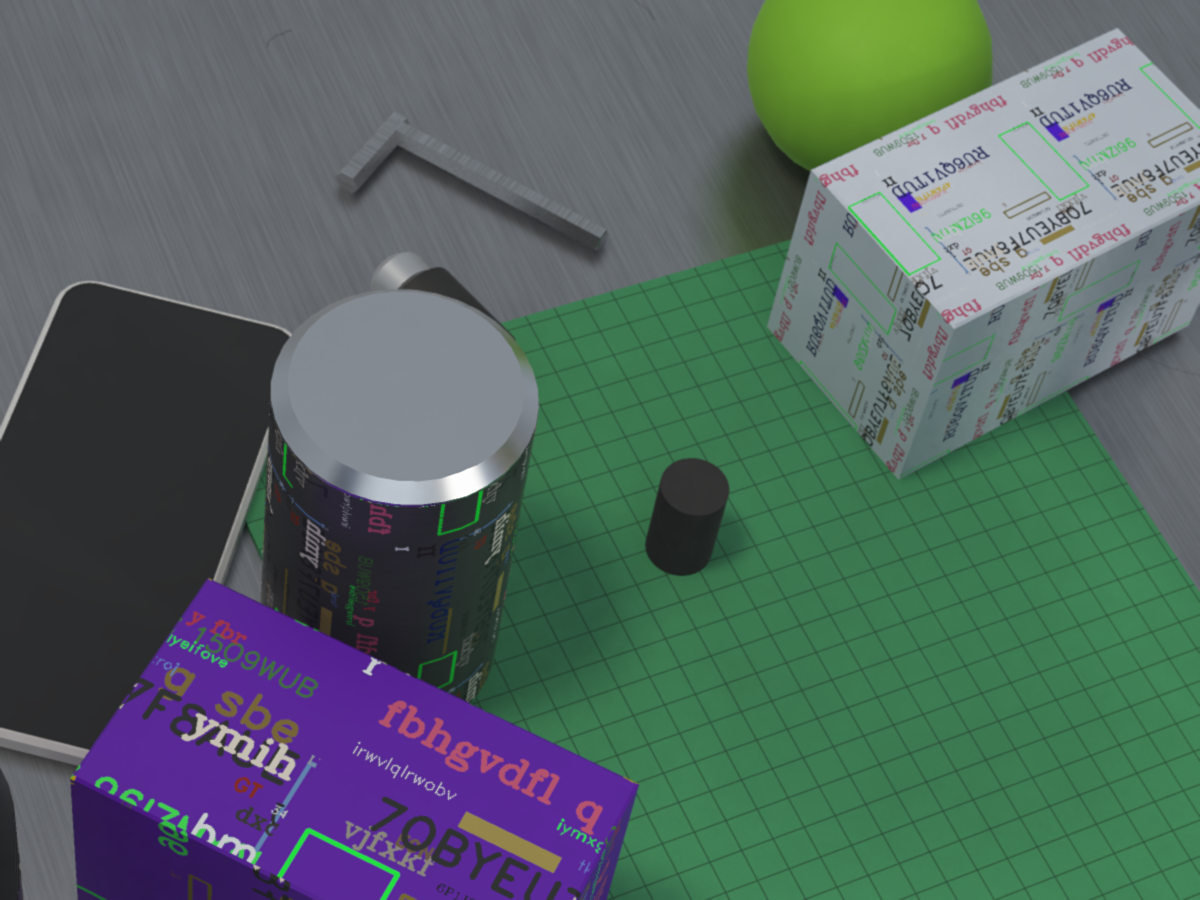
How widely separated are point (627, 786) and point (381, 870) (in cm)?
6.4

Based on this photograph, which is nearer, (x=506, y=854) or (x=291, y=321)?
(x=506, y=854)

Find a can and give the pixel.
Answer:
[399,480]

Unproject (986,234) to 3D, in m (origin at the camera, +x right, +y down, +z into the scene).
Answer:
(0.111, -0.062, 0.794)

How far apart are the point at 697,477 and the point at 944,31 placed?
0.172 meters

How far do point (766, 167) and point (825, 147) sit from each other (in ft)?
0.137

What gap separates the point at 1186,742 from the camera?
792 mm

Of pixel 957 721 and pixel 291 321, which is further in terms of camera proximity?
pixel 291 321

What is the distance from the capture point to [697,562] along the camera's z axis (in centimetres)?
79.9

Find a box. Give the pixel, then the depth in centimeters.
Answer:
[997,251], 79.0 centimeters

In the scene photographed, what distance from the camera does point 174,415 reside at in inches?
31.77

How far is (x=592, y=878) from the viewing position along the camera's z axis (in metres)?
0.666

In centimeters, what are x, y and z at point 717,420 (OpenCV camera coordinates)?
(3.6, -0.9, 83.8)

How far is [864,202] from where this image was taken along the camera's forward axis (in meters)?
0.795

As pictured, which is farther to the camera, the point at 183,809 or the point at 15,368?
the point at 15,368

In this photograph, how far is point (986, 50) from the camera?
0.869 m

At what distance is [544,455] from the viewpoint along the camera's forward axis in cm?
82.2

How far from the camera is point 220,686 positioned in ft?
2.214

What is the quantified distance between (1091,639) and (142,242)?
312 mm
